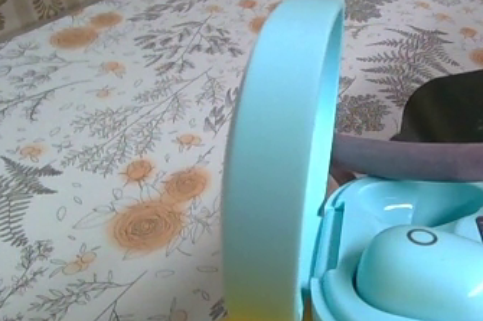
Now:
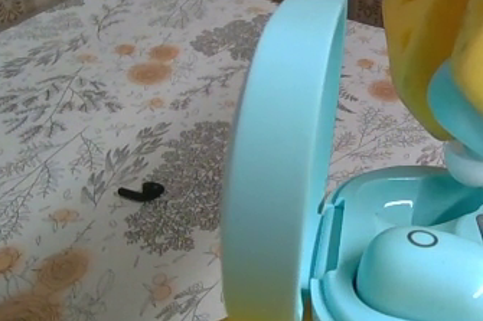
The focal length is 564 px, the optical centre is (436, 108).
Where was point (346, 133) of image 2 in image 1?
hidden
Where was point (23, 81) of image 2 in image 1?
[161, 24]
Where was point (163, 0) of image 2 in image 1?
out of view
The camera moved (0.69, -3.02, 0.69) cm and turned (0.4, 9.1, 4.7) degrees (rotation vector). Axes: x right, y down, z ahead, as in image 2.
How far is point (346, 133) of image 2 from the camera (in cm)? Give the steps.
Same point in image 1: hidden, so can't triangulate
Depth ≈ 53.0 cm
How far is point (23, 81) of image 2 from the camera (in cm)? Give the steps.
Same point in image 1: (161, 24)
Lens distortion: too large to triangulate
Depth ≈ 51.7 cm
